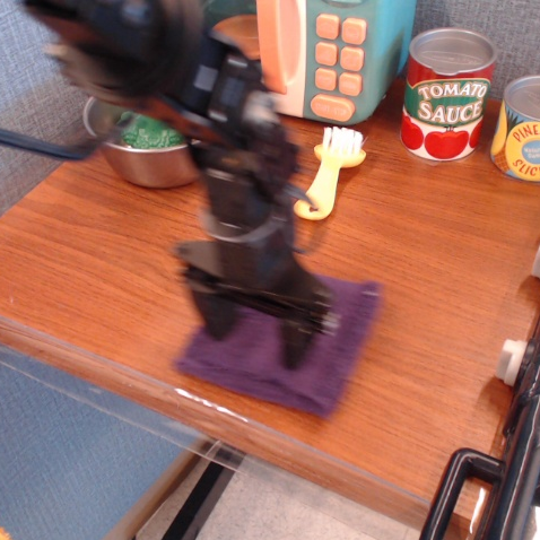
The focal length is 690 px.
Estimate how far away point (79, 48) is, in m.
0.23
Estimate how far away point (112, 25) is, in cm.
20.6
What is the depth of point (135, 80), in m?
0.23
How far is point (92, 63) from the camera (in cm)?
23.2
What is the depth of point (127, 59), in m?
0.23
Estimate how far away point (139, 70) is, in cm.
22.6
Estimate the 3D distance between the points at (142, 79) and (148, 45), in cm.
1.2
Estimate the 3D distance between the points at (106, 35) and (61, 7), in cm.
1.4
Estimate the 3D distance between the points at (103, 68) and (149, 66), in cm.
1.7
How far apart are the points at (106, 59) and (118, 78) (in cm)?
0.8
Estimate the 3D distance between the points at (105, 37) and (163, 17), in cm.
2.5
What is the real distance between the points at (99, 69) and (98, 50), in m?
0.007
